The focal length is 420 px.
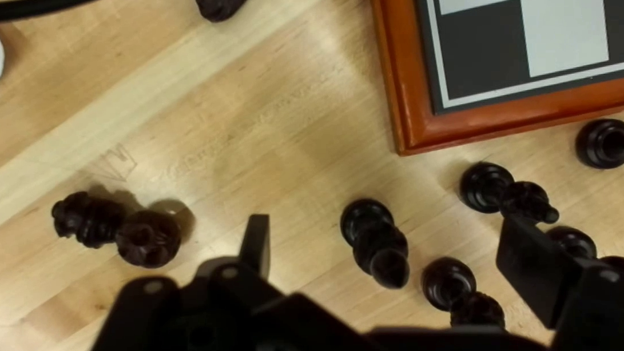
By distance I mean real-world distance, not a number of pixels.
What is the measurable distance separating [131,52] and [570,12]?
230 millimetres

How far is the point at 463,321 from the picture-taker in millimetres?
198

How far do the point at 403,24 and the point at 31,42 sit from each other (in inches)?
7.99

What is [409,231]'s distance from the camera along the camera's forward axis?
0.250 metres

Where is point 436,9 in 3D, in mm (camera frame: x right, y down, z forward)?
(62, -83, 212)

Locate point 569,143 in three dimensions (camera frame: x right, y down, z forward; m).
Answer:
(0.146, -0.018, 0.240)

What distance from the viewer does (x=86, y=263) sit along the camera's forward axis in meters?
0.254

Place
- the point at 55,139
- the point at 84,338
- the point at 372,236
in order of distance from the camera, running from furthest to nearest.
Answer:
1. the point at 84,338
2. the point at 55,139
3. the point at 372,236

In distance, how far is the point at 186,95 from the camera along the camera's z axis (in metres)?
0.238

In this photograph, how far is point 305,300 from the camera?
0.094 m

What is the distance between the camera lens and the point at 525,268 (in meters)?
0.140

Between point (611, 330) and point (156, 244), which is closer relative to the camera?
point (611, 330)

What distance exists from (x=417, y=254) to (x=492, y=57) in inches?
4.62

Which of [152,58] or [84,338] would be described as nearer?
[152,58]

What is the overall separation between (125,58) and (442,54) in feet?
0.563

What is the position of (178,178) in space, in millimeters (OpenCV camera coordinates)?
(-78, 2, 246)

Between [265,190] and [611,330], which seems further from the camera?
[265,190]

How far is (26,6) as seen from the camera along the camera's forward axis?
0.224 metres

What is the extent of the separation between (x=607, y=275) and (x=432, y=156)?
0.445 feet

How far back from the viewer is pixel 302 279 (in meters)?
0.256

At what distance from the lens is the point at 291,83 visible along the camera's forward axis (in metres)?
0.237

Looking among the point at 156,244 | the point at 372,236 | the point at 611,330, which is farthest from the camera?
the point at 156,244

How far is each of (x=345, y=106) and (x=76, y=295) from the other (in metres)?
0.201
